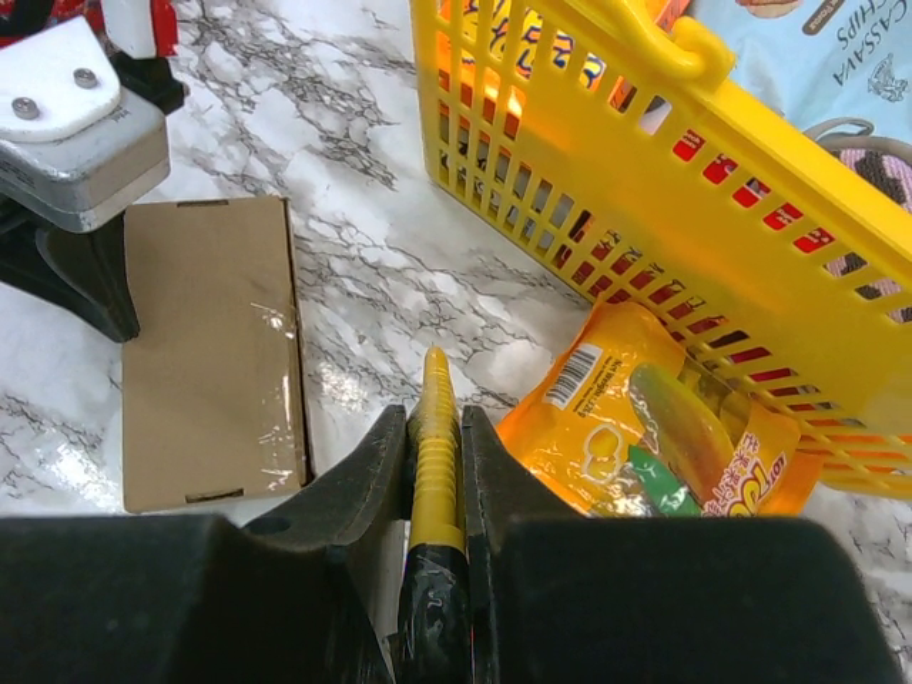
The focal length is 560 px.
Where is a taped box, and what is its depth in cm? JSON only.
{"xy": [214, 388], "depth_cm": 31.4}
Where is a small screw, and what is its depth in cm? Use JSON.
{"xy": [26, 110], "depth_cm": 14.8}
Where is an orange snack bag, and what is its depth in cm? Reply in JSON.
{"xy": [629, 428], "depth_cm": 32.3}
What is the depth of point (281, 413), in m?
0.32
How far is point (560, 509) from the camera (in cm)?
8.1
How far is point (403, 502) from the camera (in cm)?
11.3
